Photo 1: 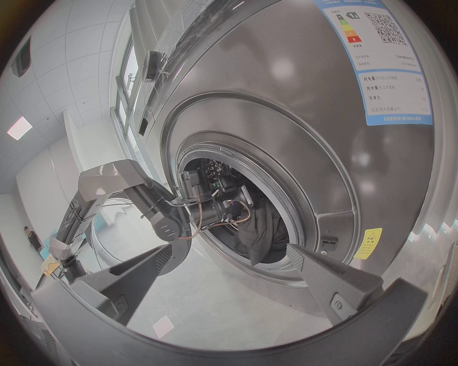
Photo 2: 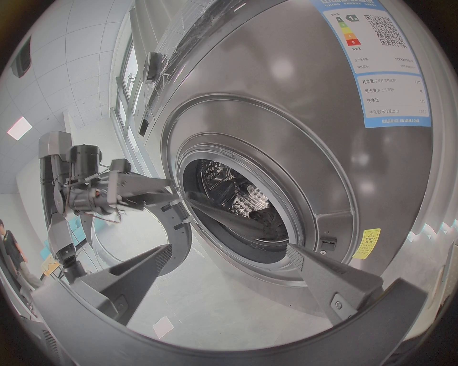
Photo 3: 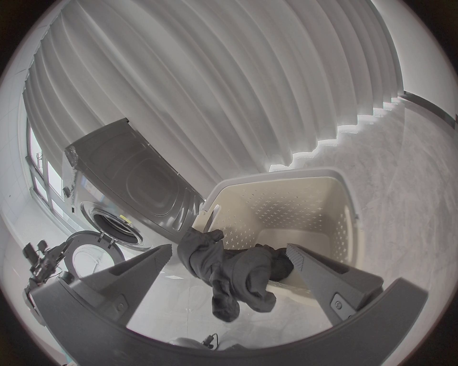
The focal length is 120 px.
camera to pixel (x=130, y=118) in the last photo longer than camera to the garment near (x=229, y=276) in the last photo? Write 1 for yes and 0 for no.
1
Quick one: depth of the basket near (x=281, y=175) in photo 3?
30.7 cm.
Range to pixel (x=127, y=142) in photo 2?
270.5 cm.
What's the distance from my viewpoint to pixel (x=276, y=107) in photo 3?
58.1 cm.
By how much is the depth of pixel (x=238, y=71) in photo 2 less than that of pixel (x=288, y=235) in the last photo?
39.9 cm.
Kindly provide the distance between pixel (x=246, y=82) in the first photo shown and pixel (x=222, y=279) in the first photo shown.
75.8 cm.
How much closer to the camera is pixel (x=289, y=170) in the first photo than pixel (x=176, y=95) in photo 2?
3.4 cm.
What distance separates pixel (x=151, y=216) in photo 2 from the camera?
35.2 cm.
